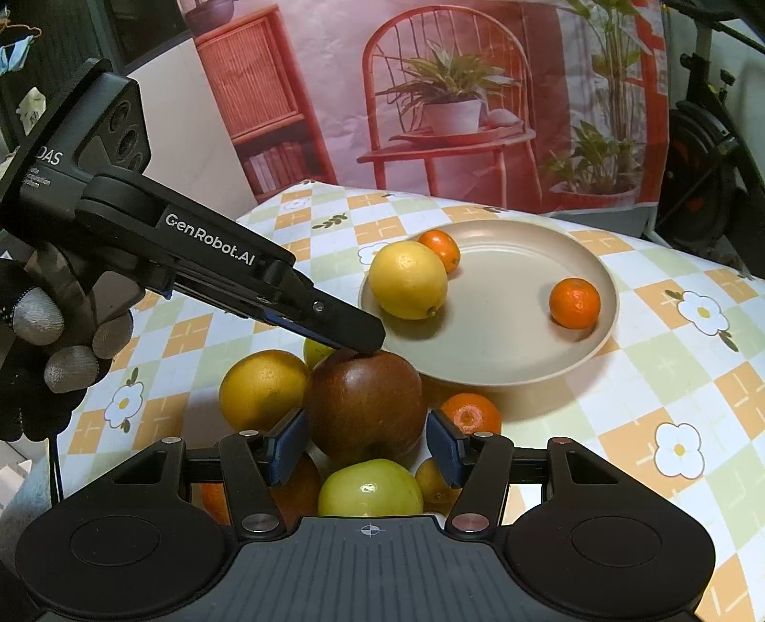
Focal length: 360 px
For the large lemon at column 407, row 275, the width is 6 centimetres.
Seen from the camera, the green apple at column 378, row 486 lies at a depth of 14 centimetres.
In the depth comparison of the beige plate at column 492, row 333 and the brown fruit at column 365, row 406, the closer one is the brown fruit.
